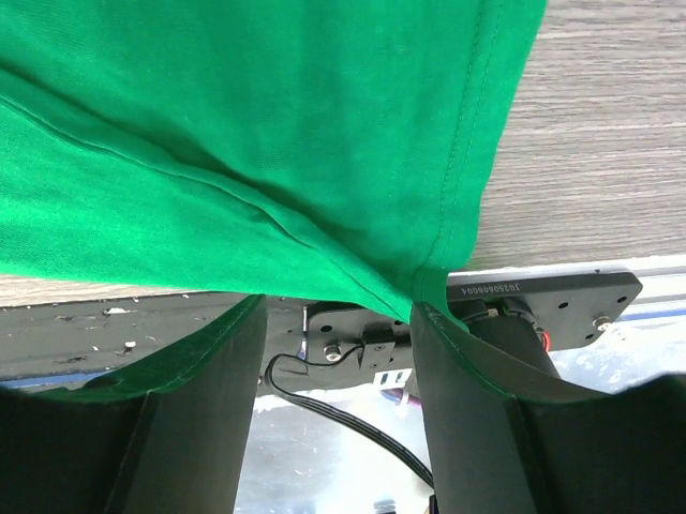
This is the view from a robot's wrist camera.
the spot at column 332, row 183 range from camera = 15.6 cm.
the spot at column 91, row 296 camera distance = 18.7 cm.
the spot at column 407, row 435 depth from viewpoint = 37.5 cm.
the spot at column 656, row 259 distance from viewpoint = 24.3 cm.
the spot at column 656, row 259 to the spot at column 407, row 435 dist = 24.1 cm.
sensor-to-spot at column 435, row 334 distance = 10.5 cm.
